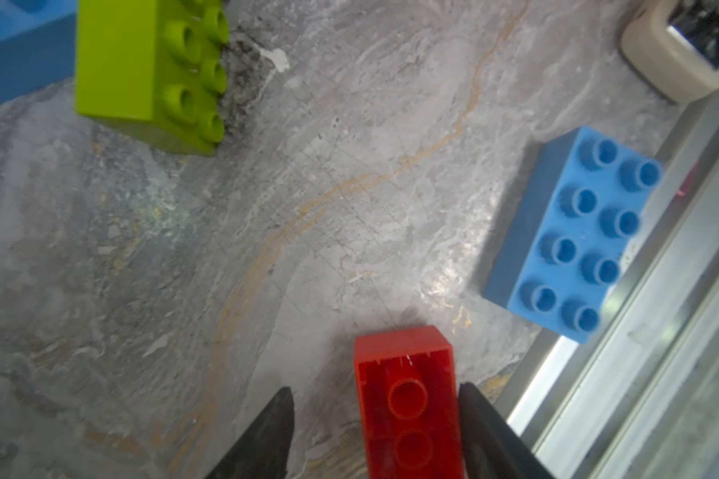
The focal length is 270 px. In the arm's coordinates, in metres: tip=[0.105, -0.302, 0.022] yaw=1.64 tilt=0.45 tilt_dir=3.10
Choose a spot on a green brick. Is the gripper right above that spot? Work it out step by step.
Green brick: pixel (150, 74)
Where the gripper would land: (373, 401)
Gap right in the picture ≈ -0.059 m
Gap up in the picture ≈ 0.093 m
Picture right, in the arm's axes = (cos(yaw), sin(yaw)) = (cos(1.64), sin(1.64)) = (-0.069, 0.998)
Picture up, in the arm's axes = (-sin(yaw), cos(yaw)) = (-0.998, -0.069)
Move = gap right * picture right + gap up * picture up = -0.059 * (-0.069, 0.998) + 0.093 * (-0.998, -0.069) = (-0.089, -0.065) m
New position = tip + move = (0.105, -0.302) + (-0.089, -0.065) = (0.016, -0.367) m
Length of the move = sqrt((-0.089)^2 + (-0.065)^2) = 0.110 m
Lined up (within 0.02 m)? 0.110 >= 0.02, so no
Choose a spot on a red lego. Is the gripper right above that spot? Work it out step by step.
Red lego: pixel (403, 361)
Where the gripper would land: (373, 401)
Gap right in the picture ≈ 0.010 m
Gap up in the picture ≈ 0.014 m
Picture right, in the arm's axes = (cos(yaw), sin(yaw)) = (cos(1.64), sin(1.64)) = (-0.069, 0.998)
Picture up, in the arm's axes = (-sin(yaw), cos(yaw)) = (-0.998, -0.069)
Move = gap right * picture right + gap up * picture up = 0.010 * (-0.069, 0.998) + 0.014 * (-0.998, -0.069) = (-0.015, 0.009) m
New position = tip + move = (0.105, -0.302) + (-0.015, 0.009) = (0.090, -0.293) m
Length of the move = sqrt((-0.015)^2 + 0.009^2) = 0.017 m
Lined up (within 0.02 m)? 0.017 < 0.02, so yes
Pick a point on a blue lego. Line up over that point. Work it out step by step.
Blue lego: pixel (576, 222)
Where the gripper would land: (373, 401)
Gap right in the picture ≈ 0.069 m
Gap up in the picture ≈ 0.058 m
Picture right, in the arm's axes = (cos(yaw), sin(yaw)) = (cos(1.64), sin(1.64)) = (-0.069, 0.998)
Picture up, in the arm's axes = (-sin(yaw), cos(yaw)) = (-0.998, -0.069)
Move = gap right * picture right + gap up * picture up = 0.069 * (-0.069, 0.998) + 0.058 * (-0.998, -0.069) = (-0.063, 0.065) m
New position = tip + move = (0.105, -0.302) + (-0.063, 0.065) = (0.042, -0.237) m
Length of the move = sqrt((-0.063)^2 + 0.065^2) = 0.091 m
Lined up before moving (within 0.02 m)? 0.091 >= 0.02, so no
